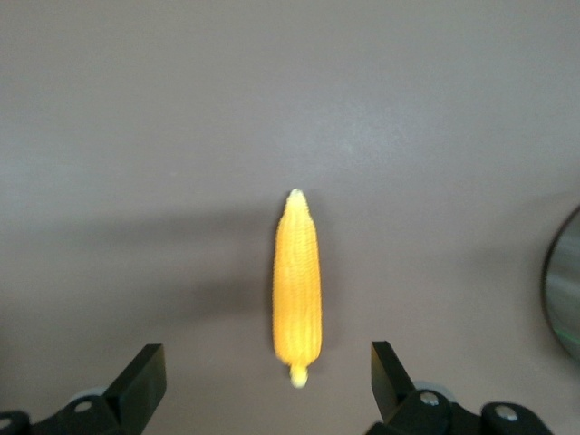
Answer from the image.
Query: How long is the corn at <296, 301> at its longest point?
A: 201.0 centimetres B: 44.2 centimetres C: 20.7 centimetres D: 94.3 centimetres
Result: C: 20.7 centimetres
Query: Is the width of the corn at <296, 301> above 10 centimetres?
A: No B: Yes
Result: A: No
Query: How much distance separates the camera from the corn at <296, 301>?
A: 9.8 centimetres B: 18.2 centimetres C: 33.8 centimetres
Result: C: 33.8 centimetres
